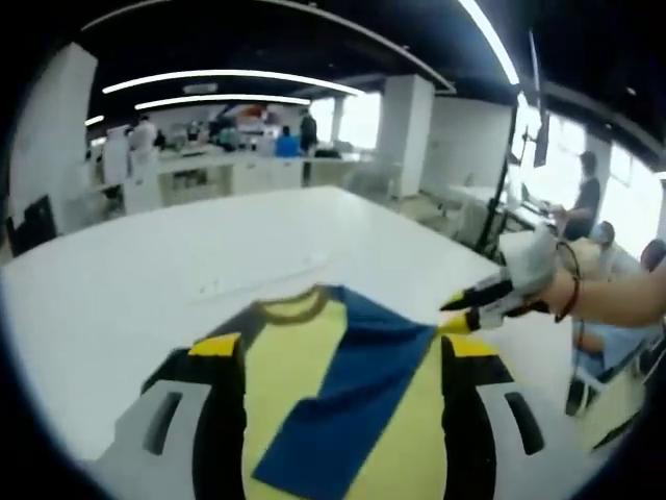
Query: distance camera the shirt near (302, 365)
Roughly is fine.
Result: 25cm
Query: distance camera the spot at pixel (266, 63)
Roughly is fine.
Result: 333cm
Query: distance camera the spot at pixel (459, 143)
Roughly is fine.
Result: 394cm
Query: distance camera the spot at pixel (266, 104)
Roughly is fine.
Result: 476cm
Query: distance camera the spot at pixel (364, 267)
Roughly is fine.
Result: 48cm
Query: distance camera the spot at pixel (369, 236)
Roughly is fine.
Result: 63cm
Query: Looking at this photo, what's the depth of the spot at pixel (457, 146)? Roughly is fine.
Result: 399cm
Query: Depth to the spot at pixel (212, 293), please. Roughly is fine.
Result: 34cm
